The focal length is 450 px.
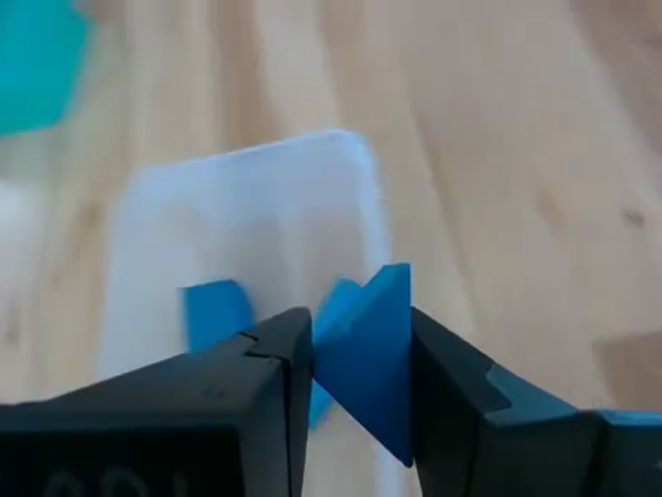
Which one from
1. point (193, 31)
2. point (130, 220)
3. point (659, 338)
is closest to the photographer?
point (659, 338)

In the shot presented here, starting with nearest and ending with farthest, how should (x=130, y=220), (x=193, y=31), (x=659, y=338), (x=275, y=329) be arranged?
(x=275, y=329) < (x=659, y=338) < (x=130, y=220) < (x=193, y=31)

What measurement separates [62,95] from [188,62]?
4.38 inches

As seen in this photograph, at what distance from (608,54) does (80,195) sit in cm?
33.9

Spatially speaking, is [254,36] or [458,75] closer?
[458,75]

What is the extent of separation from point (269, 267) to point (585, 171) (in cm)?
16.4

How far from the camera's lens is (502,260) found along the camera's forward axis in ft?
0.697

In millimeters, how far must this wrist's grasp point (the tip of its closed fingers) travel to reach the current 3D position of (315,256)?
135

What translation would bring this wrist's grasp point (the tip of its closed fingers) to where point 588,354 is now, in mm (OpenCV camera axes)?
(102, 24, 80)

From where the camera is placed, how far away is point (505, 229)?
0.217 m

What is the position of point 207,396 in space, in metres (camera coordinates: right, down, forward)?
(-0.014, 0.017, 0.051)

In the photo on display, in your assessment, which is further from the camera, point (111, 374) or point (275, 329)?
point (111, 374)

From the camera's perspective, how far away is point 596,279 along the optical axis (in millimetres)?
198

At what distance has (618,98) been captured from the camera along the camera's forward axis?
220mm

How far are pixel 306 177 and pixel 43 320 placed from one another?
0.702 feet

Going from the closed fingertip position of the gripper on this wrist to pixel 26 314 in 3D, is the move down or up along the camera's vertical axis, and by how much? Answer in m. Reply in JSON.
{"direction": "down", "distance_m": 0.026}

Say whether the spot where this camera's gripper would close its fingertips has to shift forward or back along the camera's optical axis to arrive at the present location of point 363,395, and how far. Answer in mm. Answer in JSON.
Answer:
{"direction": "back", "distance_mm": 22}

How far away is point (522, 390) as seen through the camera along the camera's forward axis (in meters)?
0.068

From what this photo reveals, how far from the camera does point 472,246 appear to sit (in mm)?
219

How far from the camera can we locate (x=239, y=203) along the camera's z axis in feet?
0.804

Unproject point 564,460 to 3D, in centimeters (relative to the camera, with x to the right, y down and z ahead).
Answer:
(2.3, 2.1, 4.4)

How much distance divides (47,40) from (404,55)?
27.2 cm

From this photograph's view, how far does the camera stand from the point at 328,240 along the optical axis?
243 millimetres

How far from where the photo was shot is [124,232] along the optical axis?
0.962ft

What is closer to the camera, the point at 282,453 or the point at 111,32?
the point at 282,453

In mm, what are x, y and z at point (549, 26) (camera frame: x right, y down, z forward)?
(116, -118, 243)

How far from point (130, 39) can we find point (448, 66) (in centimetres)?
26.0
